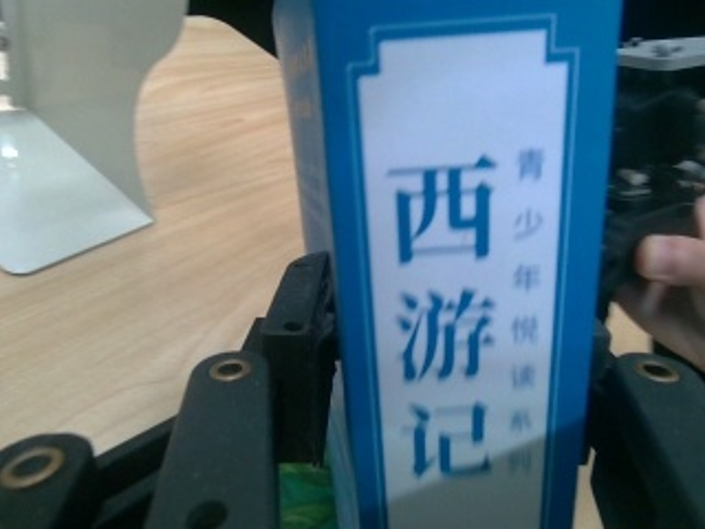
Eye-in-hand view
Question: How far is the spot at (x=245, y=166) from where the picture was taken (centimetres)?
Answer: The spot at (x=245, y=166) sits about 38.5 cm away.

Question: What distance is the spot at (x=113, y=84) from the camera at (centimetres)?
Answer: That's 27.4 cm.

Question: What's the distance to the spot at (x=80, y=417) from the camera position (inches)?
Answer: Maybe 8.4 in.

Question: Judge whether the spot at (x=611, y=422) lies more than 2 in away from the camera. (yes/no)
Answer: Yes.

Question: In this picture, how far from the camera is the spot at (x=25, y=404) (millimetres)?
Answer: I'd say 208 mm.

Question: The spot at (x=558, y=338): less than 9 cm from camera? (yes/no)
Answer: Yes.

